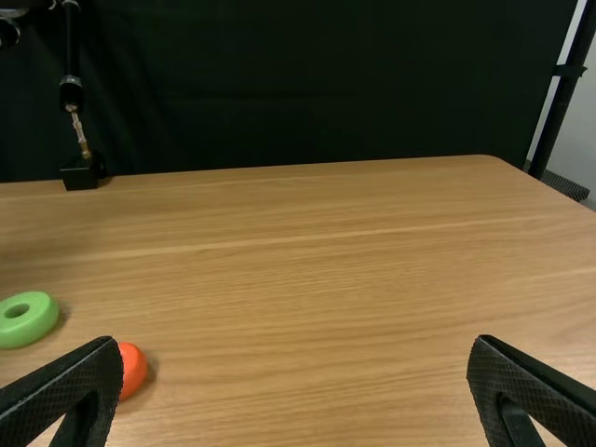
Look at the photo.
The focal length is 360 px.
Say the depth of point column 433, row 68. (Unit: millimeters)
675 mm

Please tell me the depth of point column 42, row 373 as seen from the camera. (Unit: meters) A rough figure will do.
0.07 m

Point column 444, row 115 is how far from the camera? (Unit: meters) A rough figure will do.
0.72 m

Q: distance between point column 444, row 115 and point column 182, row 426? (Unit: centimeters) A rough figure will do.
71 cm

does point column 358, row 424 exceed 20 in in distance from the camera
No

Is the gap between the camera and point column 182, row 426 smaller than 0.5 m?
Yes

